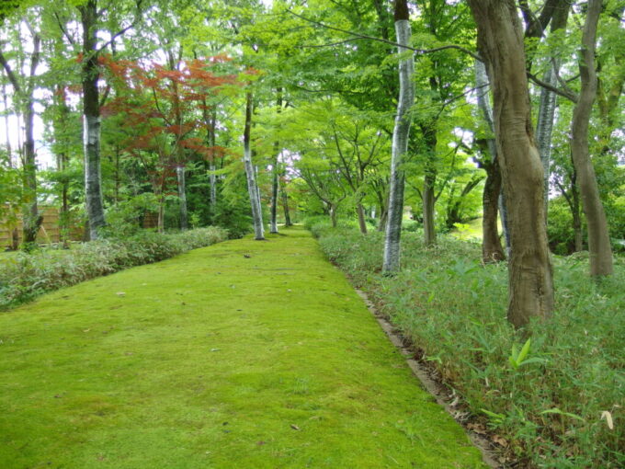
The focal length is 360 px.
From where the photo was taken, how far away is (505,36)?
95.3 inches

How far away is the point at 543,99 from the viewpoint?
4875mm

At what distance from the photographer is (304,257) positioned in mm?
8281

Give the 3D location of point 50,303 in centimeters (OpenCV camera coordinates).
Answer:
(-309, 82, 423)

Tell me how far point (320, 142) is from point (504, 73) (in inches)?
346

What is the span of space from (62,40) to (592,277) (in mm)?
14446

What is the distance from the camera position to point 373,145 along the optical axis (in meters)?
9.48

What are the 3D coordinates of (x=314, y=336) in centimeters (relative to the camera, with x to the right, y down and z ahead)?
(2, 87, 308)

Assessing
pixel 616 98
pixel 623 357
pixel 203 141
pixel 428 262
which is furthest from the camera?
pixel 203 141

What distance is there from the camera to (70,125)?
34.9ft

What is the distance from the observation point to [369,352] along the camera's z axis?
291cm

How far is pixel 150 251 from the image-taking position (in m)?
7.84

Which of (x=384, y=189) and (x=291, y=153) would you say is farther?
(x=291, y=153)

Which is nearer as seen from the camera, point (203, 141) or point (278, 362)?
point (278, 362)

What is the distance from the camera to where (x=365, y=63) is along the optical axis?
22.3ft

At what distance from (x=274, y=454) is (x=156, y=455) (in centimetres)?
49

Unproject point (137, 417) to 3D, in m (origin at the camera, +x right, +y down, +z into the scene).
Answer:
(-0.88, 0.92, 1.79)

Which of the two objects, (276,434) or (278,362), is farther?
(278,362)

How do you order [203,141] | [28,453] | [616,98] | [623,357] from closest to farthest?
[28,453] < [623,357] < [616,98] < [203,141]

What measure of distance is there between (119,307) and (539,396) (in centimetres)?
385

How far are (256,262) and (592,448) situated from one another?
6320 millimetres

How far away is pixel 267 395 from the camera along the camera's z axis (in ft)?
6.71

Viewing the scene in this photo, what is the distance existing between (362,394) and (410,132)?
672cm
